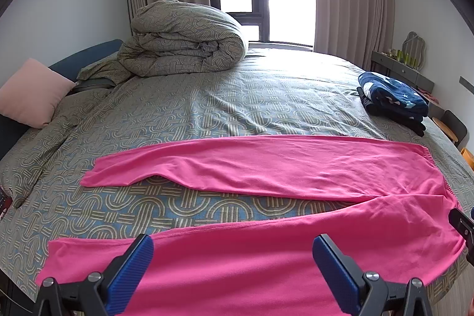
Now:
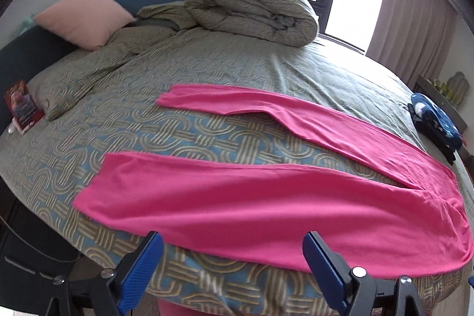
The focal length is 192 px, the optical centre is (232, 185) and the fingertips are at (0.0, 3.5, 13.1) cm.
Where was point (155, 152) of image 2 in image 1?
[78, 235]
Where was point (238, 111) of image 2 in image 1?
[138, 178]
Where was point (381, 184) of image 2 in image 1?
[292, 219]
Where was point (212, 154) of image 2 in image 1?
[114, 231]
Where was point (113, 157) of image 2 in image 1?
[53, 244]
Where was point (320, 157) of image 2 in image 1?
[217, 207]
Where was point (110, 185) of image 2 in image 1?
[54, 266]
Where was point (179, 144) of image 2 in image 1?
[93, 225]
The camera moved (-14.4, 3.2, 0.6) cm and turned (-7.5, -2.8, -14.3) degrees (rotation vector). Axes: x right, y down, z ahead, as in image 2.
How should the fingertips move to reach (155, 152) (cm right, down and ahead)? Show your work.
Match in image 1: (78, 235)
Lens distortion: too large to triangulate
Depth ≈ 23.9 cm
Right of the camera ≈ -10.4 cm
Down from the camera ≈ -4.4 cm
Offset = (right, down, depth) − fingertips = (-10.4, -4.4, 23.9) − (0.0, 3.5, 13.1) = (-10.4, -7.9, 10.8) cm
Would closing now pinch that exact spot? no
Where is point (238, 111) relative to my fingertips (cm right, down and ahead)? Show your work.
Match in image 1: (138, 178)
Lens distortion: too large to triangulate
Depth ≈ 29.2 cm
Right of the camera ≈ 0.9 cm
Down from the camera ≈ -12.0 cm
Offset = (right, down, depth) − fingertips = (0.9, -12.0, 29.2) − (0.0, 3.5, 13.1) = (0.9, -15.5, 16.1) cm
Would closing now pinch that exact spot? no
